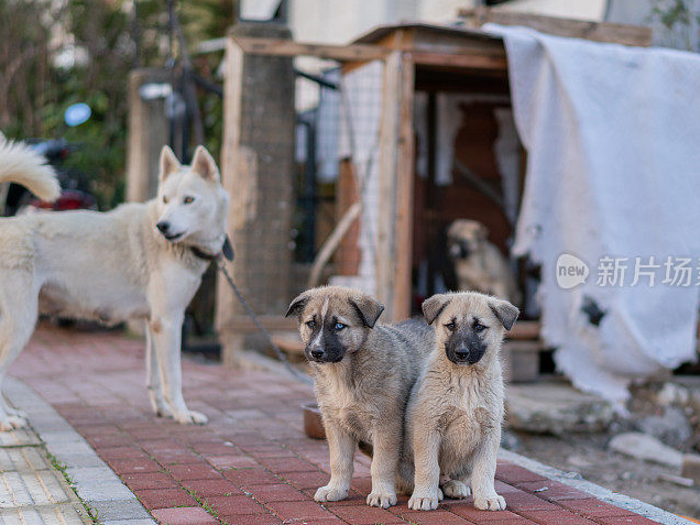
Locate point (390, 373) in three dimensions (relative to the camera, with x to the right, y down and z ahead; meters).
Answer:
(0.18, 0.50, 4.13)

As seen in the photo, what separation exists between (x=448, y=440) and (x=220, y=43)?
7.68 m

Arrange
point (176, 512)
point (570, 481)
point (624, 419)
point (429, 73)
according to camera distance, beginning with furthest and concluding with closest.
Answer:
point (429, 73) → point (624, 419) → point (570, 481) → point (176, 512)

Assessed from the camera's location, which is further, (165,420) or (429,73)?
(429,73)

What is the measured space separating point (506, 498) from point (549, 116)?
4.21 metres

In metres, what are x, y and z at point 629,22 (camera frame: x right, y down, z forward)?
(3.36, -2.89, 11.06)

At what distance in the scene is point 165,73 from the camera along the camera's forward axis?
10190 mm

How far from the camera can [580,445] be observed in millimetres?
7179

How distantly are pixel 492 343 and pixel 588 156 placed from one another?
3.86 m

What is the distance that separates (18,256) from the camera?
5597 millimetres

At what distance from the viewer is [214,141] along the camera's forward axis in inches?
452

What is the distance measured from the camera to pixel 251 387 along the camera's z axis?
24.1ft

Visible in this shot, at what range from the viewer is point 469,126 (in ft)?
33.6

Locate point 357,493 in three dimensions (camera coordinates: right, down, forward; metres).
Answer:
(0.03, 1.10, 4.37)

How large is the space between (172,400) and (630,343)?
3745 millimetres

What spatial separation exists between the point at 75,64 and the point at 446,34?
12.6 m

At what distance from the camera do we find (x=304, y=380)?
23.8ft

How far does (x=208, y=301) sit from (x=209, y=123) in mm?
2500

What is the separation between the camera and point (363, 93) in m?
8.74

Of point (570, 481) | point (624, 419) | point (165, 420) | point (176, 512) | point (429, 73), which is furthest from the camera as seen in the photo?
point (429, 73)

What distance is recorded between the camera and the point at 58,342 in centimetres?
970

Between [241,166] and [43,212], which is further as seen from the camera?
[241,166]
